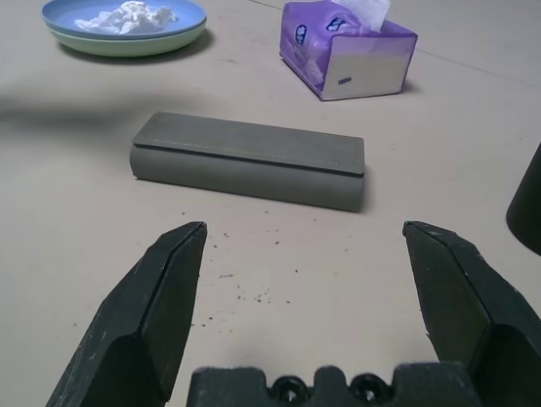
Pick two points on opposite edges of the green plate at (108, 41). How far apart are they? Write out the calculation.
True size ≈ 14.8 cm
Opposite edges: (61, 43), (196, 38)
Size in pixels = √((196 - 61)² + (43 - 38)²) = 135 px
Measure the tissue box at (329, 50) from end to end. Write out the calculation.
True size ≈ 14.4 cm
Opposite edges: (281, 35), (405, 76)
Size in pixels = √((405 - 281)² + (76 - 35)²) = 131 px
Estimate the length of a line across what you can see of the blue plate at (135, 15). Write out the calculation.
True size ≈ 18.6 cm
Opposite edges: (43, 15), (206, 15)
Size in pixels = 206 - 43 = 163 px
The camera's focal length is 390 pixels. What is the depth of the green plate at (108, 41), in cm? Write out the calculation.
Depth = focal length · true size / size in pixels = 390 · 14.8 / 135 = 42.8 cm
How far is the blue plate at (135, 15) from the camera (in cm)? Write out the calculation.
Depth = focal length · true size / size in pixels = 390 · 18.6 / 163 = 44.5 cm
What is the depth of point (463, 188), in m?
0.278
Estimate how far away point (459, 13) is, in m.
0.730
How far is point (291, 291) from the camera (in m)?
0.195
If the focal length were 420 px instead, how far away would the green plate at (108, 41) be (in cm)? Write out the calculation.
Depth = focal length · true size / size in pixels = 420 · 14.8 / 135 = 46.0 cm
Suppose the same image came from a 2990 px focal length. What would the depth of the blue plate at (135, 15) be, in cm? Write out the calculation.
Depth = focal length · true size / size in pixels = 2990 · 18.6 / 163 = 341.2 cm
